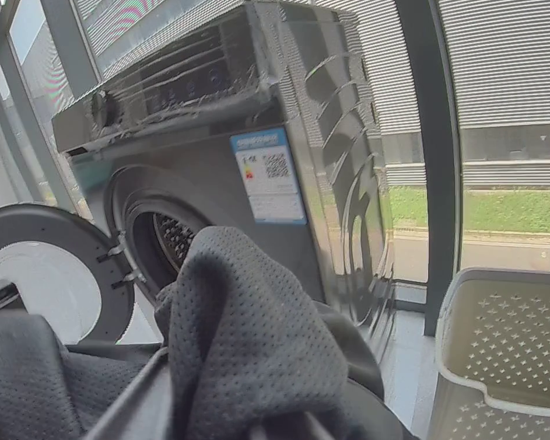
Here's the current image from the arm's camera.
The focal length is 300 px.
| nearest to cam (the spot at (78, 273)|the spot at (264, 40)) | The spot at (264, 40). |
| the spot at (415, 6) depth value | 46.2 cm. |
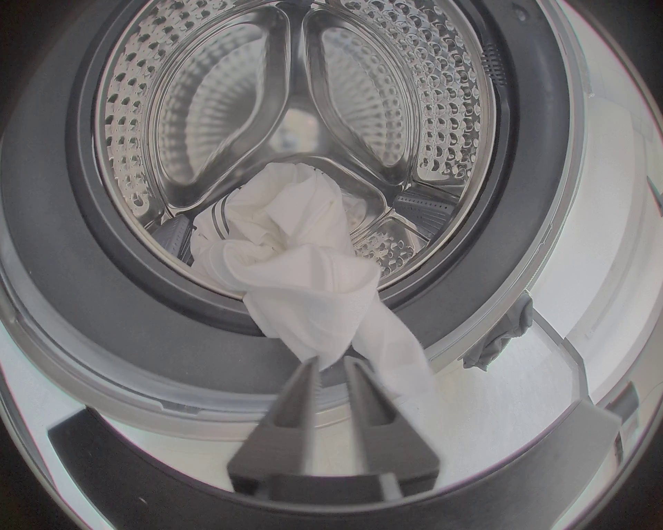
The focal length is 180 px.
| nearest to cam (the spot at (350, 149)|the spot at (485, 242)) | The spot at (485, 242). |
| the spot at (449, 245) depth value | 15.6 cm. |
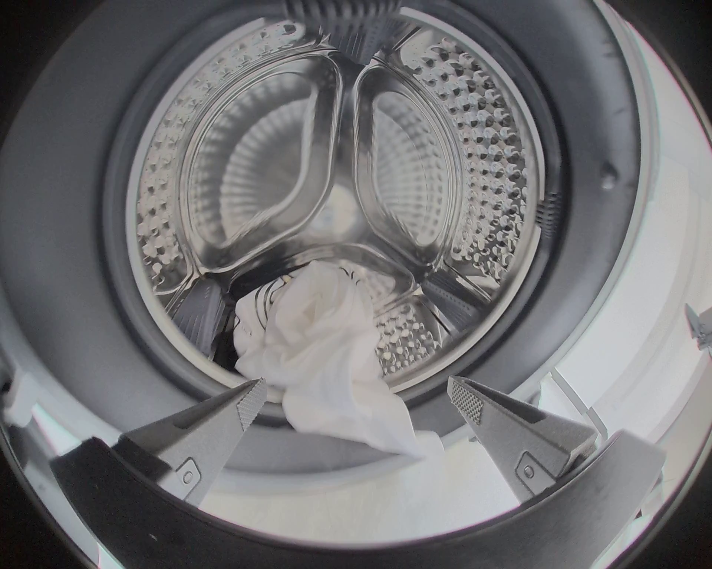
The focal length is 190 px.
| nearest to cam (the spot at (449, 322)|the drum @ (260, 163)) | The drum @ (260, 163). |
| the spot at (190, 270) depth value | 24.6 cm. |
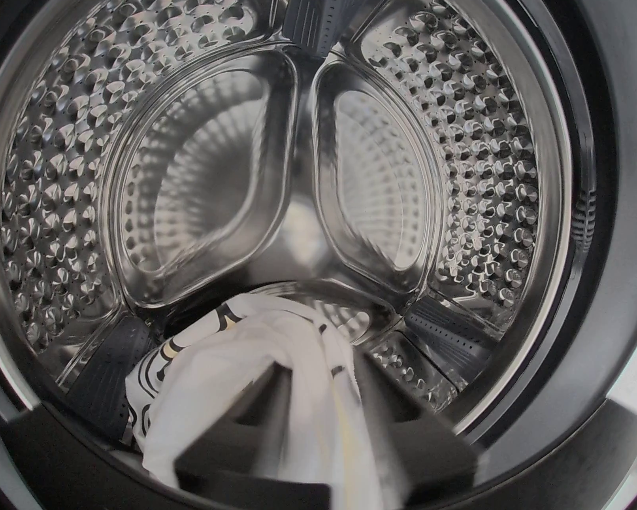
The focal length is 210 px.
| nearest to cam (the spot at (473, 323)|the spot at (506, 170)) | The spot at (506, 170). |
| the spot at (448, 187) depth value | 24.7 cm. |
